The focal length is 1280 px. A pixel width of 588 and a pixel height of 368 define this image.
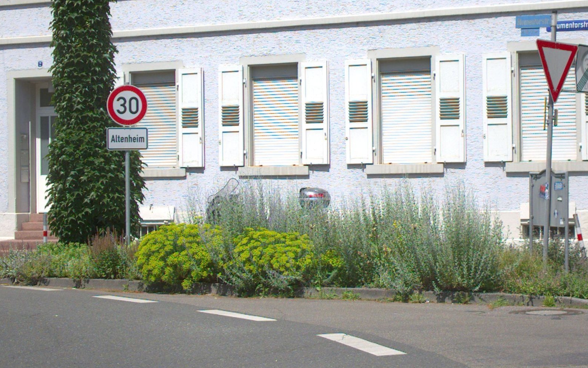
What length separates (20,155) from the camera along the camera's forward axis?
2610 cm

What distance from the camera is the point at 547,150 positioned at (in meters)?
21.9

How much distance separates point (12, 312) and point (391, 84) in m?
10.5

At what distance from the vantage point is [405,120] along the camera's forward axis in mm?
22929

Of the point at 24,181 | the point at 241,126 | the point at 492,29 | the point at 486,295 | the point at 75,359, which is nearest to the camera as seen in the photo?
the point at 75,359

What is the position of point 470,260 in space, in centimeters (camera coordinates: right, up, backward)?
(205, -88, -1480)

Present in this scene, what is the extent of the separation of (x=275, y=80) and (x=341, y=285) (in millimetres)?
8768

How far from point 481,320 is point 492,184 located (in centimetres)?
944

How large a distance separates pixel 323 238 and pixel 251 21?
9.03 m

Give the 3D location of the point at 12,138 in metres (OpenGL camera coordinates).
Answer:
(-5.77, 0.92, -26.13)

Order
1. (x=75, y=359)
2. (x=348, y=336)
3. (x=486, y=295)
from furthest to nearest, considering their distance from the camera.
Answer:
(x=486, y=295) > (x=348, y=336) > (x=75, y=359)

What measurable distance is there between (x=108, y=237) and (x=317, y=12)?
6.51 meters

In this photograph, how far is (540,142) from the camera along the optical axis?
22.0 m

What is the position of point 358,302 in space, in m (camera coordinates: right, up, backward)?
(0.77, -1.41, -15.32)

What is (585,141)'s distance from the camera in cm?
2170

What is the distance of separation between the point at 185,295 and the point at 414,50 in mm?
7806

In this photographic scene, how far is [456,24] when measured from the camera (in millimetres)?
22353

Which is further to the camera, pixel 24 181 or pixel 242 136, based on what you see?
pixel 24 181

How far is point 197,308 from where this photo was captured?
1478 centimetres

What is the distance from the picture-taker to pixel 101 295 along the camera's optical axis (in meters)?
17.0

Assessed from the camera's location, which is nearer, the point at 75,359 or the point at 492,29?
the point at 75,359

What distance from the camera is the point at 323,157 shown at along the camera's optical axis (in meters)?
23.3

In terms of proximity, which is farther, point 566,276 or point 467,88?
point 467,88
